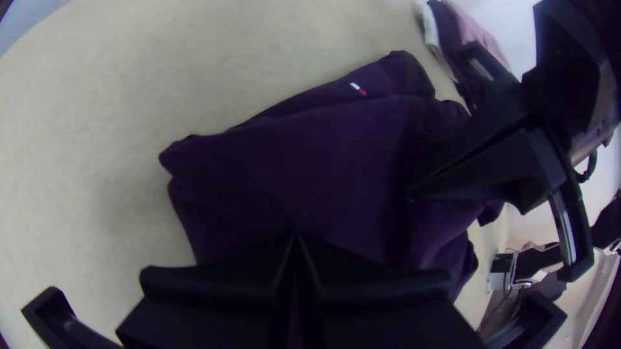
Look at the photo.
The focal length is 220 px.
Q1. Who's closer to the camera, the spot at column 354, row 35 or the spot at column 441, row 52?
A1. The spot at column 354, row 35.

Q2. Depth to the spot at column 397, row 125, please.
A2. 0.142m.

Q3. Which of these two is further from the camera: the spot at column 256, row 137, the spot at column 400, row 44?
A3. The spot at column 400, row 44.

